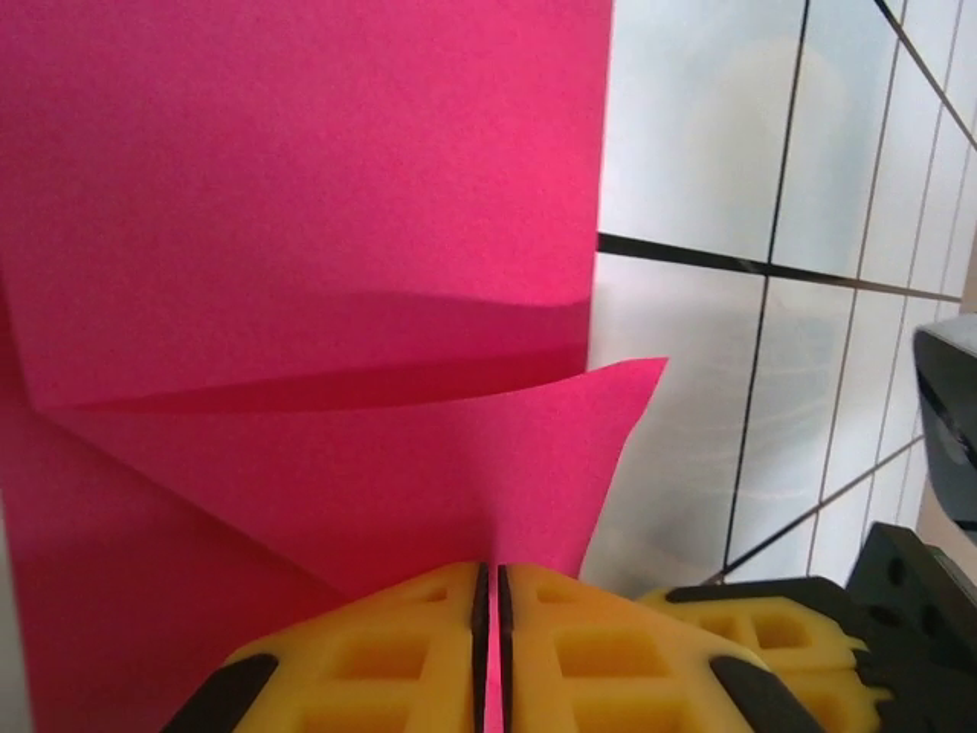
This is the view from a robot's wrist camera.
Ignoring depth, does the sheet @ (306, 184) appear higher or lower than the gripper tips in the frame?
In the frame, the sheet @ (306, 184) appears higher than the gripper tips.
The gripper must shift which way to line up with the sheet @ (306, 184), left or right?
Looks like left.
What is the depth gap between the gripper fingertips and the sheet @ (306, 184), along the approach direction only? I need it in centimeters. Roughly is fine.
1 centimeter.
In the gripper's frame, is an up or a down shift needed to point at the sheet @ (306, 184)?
You'd move up.
